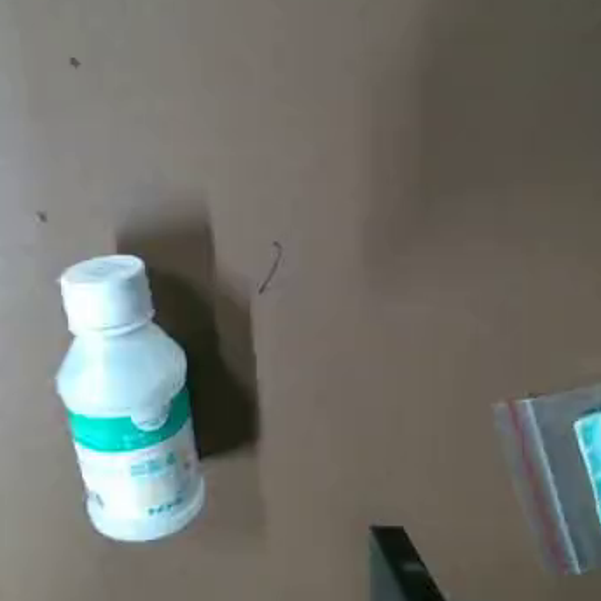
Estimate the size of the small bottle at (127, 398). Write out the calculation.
Physical size ≈ 10.3 cm
Edge pixels: (93, 258), (161, 536)
Size in pixels = √((161 − 93)² + (536 − 258)²) = 286 px
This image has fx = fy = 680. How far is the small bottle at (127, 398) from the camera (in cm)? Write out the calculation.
Depth = focal length × physical size / size in pixels = 680 × 10.3 / 286 = 24.5 cm
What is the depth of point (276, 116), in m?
0.23
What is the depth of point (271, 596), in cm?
30.8
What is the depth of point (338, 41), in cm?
21.3
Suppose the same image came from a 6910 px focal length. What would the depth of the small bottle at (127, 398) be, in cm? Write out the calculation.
Depth = focal length × physical size / size in pixels = 6910 × 10.3 / 286 = 248.9 cm
